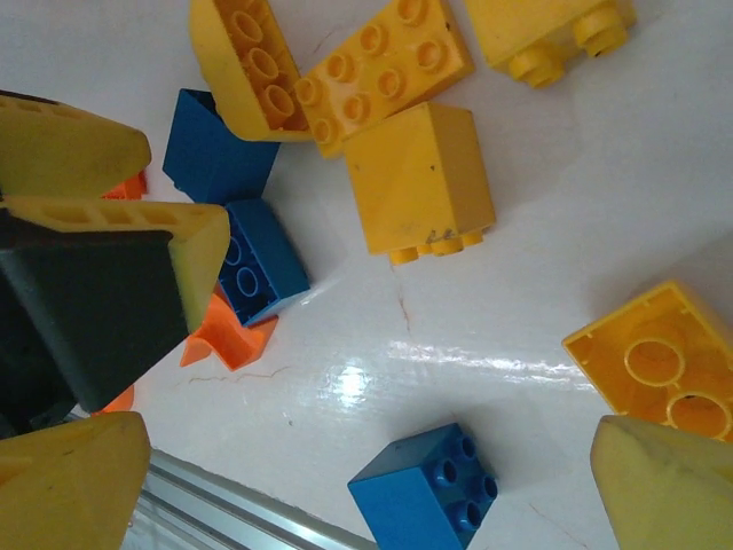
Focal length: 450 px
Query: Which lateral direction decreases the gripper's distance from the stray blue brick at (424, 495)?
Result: right
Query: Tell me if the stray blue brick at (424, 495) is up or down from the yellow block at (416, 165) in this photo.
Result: down
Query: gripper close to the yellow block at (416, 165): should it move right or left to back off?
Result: left
